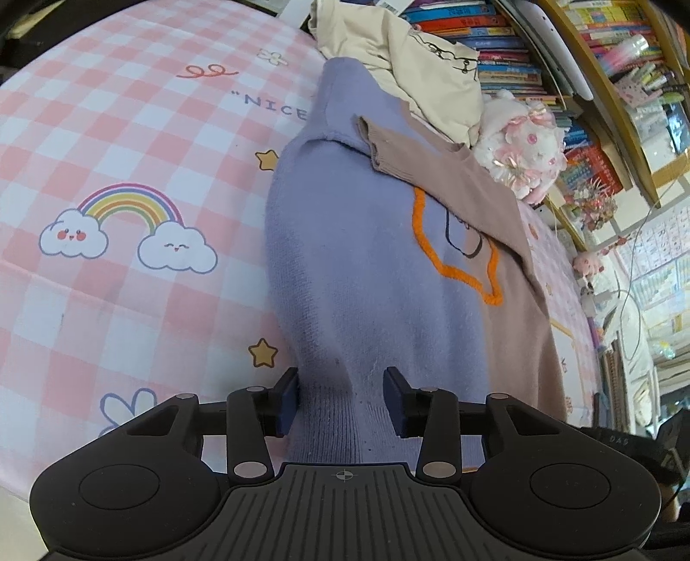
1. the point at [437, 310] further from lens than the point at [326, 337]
Yes.
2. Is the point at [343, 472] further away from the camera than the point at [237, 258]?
No.
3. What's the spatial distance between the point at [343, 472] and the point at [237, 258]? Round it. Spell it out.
Fourteen centimetres.
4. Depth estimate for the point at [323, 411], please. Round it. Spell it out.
Fourteen centimetres.
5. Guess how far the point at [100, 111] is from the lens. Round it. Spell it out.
Fifteen centimetres.
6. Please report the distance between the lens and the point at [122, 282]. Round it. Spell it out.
Thirteen centimetres.
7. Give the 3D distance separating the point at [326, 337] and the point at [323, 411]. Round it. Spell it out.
Four centimetres.
